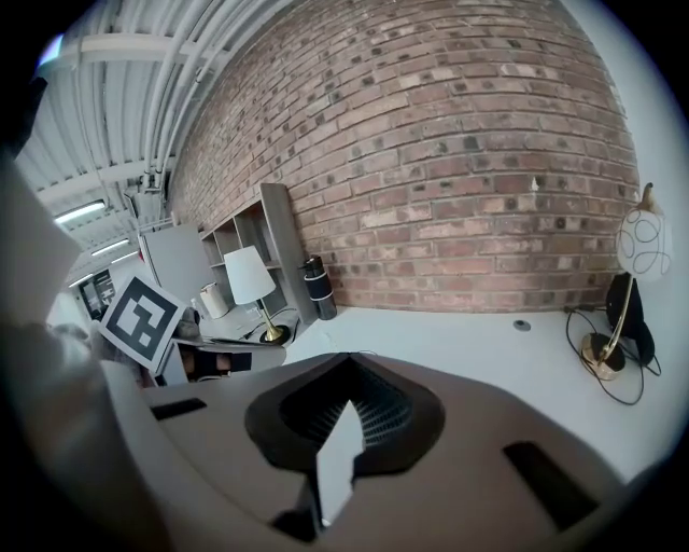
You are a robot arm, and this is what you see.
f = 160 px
- Depth check: is the surface at x=464, y=375 in front of the surface at x=341, y=286 from the camera's point of view? (Y/N)
- Y.
- What depth would a depth sensor at the camera report for the surface at x=324, y=281 in centimetres? Reply in plain English.
- About 59.8 cm from the camera.
- How much is the distance from the surface at x=247, y=179 to the surface at x=324, y=281 in centimetres? Reply in plain English.
- Just about 71.5 cm.
- Judging from the image, how far is the surface at x=341, y=286 from the surface at x=293, y=242 in centimetres? Reply in plain English.
- Just about 27.8 cm.
